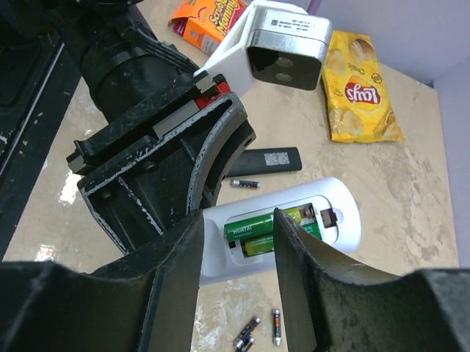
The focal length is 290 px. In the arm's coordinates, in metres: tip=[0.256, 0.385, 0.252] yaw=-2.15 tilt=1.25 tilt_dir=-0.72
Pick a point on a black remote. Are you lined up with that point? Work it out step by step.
Black remote: pixel (272, 159)
Going straight down, the gripper lands at: (227, 221)
Error right in the picture ≈ 0.141 m
Error up in the picture ≈ 0.142 m
Picture right, in the arm's axes = (cos(yaw), sin(yaw)) = (cos(-2.15), sin(-2.15)) = (-0.547, -0.837)
Picture up, in the arm's axes = (-sin(yaw), cos(yaw)) = (0.837, -0.547)
Move = error right × picture right + error up × picture up = 0.141 × (-0.547, -0.837) + 0.142 × (0.837, -0.547) = (0.042, -0.196) m
New position = tip + move = (0.256, 0.385) + (0.042, -0.196) = (0.298, 0.189) m
Length of the move = √(0.042² + (-0.196)²) = 0.200 m
Lined up (within 0.02 m)? 0.200 ≥ 0.02, so no
